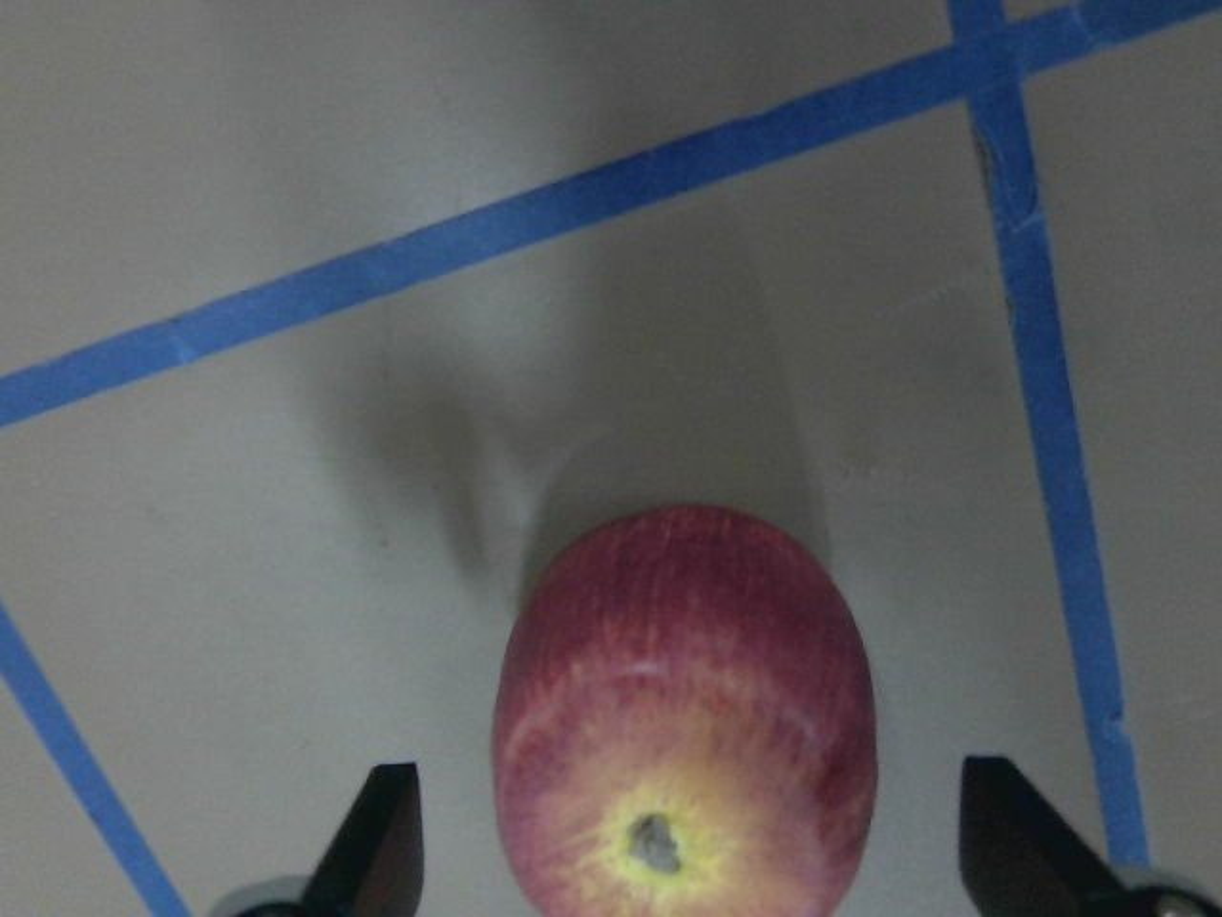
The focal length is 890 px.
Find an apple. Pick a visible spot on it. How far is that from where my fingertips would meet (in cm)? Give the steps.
Where the fingertips would meet: at (684, 779), depth ~ 16.0 cm
Apple: at (684, 717), depth ~ 13.7 cm
Ahead = object depth - fingertip depth = 13.7 - 16.0 = -2.3 cm
Right of the fingertips ~ -0.2 cm
Down from the fingertips ~ -1.8 cm
Straight-line distance = sqrt(ahead**2 + right**2 + down**2) = sqrt((-2.3)**2 + (-0.2)**2 + (-1.8)**2) = 2.9 cm
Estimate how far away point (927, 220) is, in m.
0.168
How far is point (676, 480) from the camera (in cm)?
18.4
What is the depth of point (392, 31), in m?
0.155
